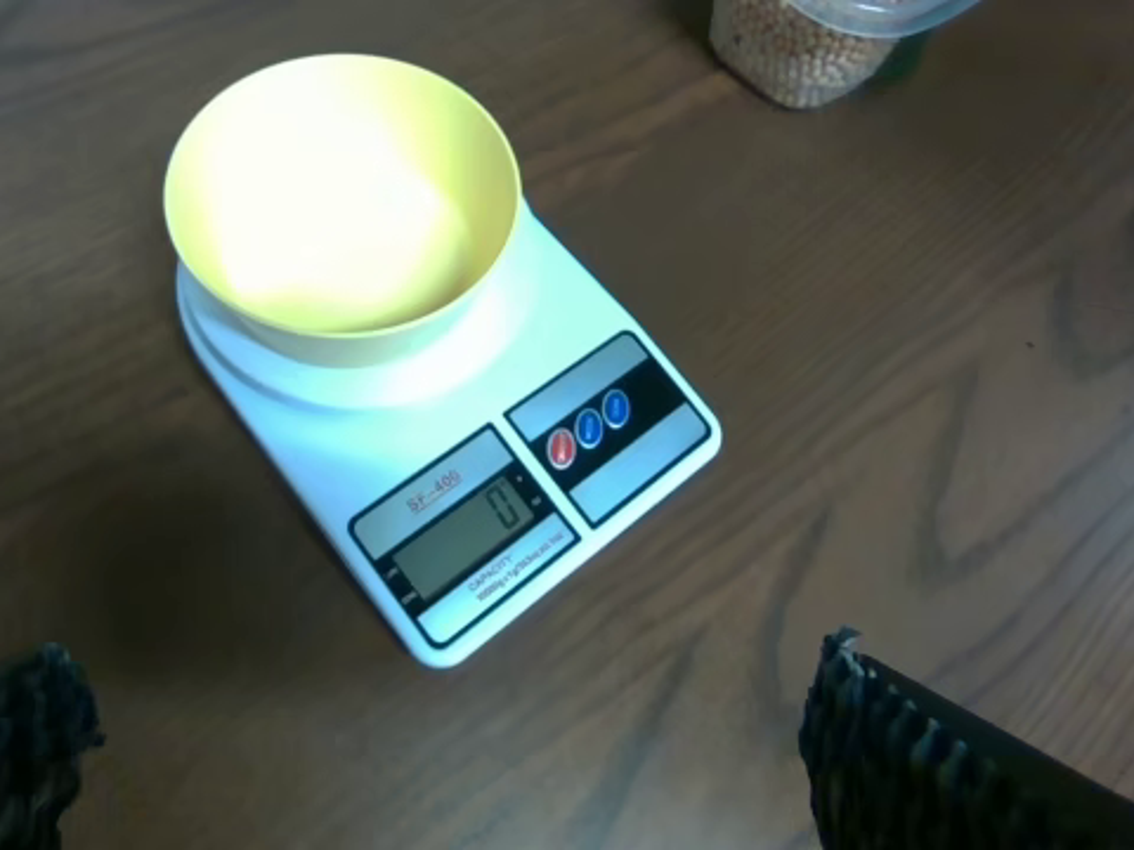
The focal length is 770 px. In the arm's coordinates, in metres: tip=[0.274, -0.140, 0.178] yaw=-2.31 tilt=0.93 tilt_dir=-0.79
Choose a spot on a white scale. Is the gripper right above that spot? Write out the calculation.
White scale: at (478, 456)
Going straight down, the gripper lands at: (412, 770)
Error right in the image: about 0.021 m
Error up in the image: about 0.107 m
Image right, in the arm's axes = (cos(yaw), sin(yaw)) = (cos(-2.31), sin(-2.31)) = (-0.674, -0.739)
Image up, in the arm's axes = (-sin(yaw), cos(yaw)) = (0.739, -0.674)
Move = error right * image right + error up * image up = 0.021 * (-0.674, -0.739) + 0.107 * (0.739, -0.674) = (0.065, -0.088) m
Goal = tip + move = (0.274, -0.140) + (0.065, -0.088) = (0.339, -0.228) m
Length of the move = sqrt(0.065^2 + (-0.088)^2) = 0.109 m
Lined up (within 0.02 m)? 0.109 >= 0.02, so no
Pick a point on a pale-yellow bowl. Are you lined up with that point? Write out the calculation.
Pale-yellow bowl: at (341, 178)
Going straight down, the gripper lands at: (412, 770)
Error right in the image: about -0.036 m
Error up in the image: about 0.213 m
Image right, in the arm's axes = (cos(yaw), sin(yaw)) = (cos(-2.31), sin(-2.31)) = (-0.674, -0.739)
Image up, in the arm's axes = (-sin(yaw), cos(yaw)) = (0.739, -0.674)
Move = error right * image right + error up * image up = -0.036 * (-0.674, -0.739) + 0.213 * (0.739, -0.674) = (0.182, -0.117) m
Goal = tip + move = (0.274, -0.140) + (0.182, -0.117) = (0.456, -0.257) m
Length of the move = sqrt(0.182^2 + (-0.117)^2) = 0.216 m
Lined up (within 0.02 m)? 0.216 >= 0.02, so no
